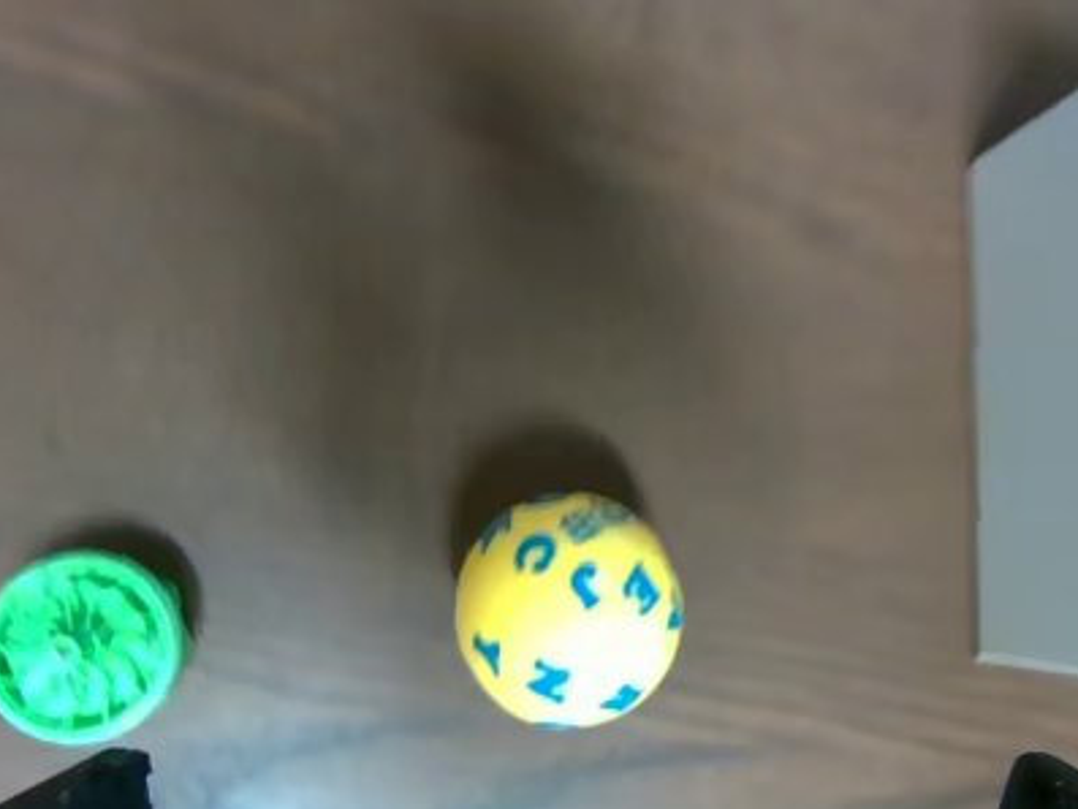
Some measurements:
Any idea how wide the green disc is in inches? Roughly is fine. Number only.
2
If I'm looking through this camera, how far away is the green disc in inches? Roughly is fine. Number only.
9
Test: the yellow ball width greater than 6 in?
no
